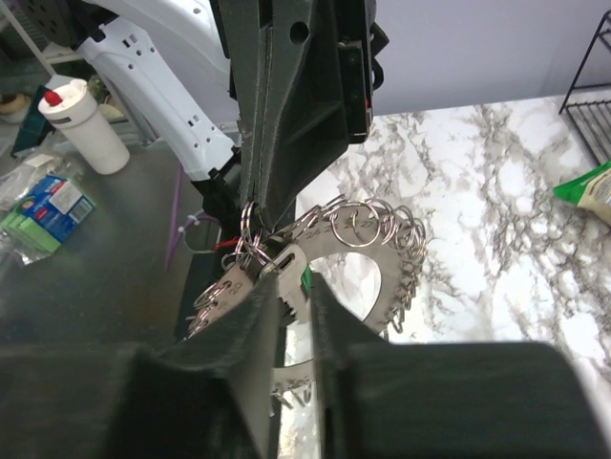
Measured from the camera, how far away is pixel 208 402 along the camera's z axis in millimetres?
50

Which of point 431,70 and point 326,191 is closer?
point 326,191

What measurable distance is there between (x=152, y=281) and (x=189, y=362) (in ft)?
1.863

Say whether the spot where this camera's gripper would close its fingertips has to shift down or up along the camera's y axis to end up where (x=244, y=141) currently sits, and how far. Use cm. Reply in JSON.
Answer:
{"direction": "up", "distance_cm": 5.7}

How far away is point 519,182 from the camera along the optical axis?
1.913 ft

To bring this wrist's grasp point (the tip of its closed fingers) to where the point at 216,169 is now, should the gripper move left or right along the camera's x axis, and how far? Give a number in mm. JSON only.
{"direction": "left", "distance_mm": 113}

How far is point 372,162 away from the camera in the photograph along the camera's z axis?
0.664m

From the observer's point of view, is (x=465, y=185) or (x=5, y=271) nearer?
(x=465, y=185)

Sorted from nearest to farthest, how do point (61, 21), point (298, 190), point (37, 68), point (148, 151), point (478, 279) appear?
1. point (298, 190)
2. point (61, 21)
3. point (478, 279)
4. point (148, 151)
5. point (37, 68)

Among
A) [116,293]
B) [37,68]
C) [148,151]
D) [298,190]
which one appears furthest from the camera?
[37,68]

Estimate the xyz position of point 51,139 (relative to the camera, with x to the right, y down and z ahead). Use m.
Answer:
(-0.614, -0.220, 0.885)

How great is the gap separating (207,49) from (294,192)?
204mm

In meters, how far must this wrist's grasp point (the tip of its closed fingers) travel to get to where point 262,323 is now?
0.052

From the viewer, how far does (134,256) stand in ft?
2.046

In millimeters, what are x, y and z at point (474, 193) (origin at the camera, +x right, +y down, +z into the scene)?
(261, -59, 586)

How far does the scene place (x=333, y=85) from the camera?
0.592 ft

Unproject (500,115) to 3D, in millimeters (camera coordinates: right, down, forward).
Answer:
(352, -212, 679)

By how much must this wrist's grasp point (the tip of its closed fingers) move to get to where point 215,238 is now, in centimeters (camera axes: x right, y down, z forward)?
(-14.6, -0.8, 46.8)

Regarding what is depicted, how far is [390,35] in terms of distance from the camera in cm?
64.0

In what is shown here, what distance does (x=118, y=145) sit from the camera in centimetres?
75.0

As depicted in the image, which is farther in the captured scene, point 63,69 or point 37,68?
point 37,68

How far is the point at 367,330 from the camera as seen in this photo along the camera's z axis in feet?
0.290

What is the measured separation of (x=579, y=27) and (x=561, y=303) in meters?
0.477

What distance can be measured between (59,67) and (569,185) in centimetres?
266.8

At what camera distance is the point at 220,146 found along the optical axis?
490 millimetres

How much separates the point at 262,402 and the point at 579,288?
519 mm

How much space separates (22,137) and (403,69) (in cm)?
195.3
